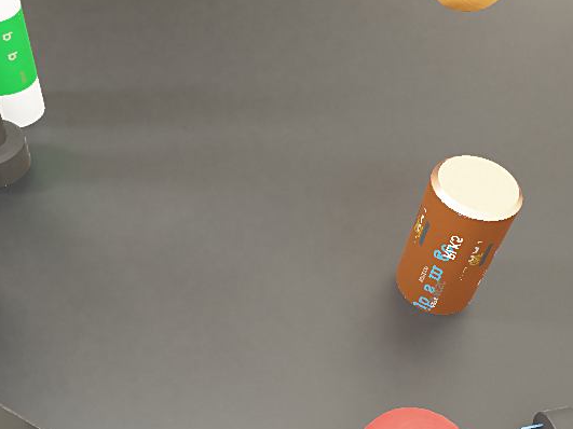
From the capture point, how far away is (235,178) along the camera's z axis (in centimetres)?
59.3

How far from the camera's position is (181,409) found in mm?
430

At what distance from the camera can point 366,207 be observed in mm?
583

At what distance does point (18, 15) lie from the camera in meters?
0.550

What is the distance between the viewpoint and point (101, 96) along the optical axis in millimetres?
660

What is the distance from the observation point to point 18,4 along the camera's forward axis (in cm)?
54.9

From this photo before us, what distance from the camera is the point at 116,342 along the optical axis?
0.461 meters

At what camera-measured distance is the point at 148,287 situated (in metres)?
0.497
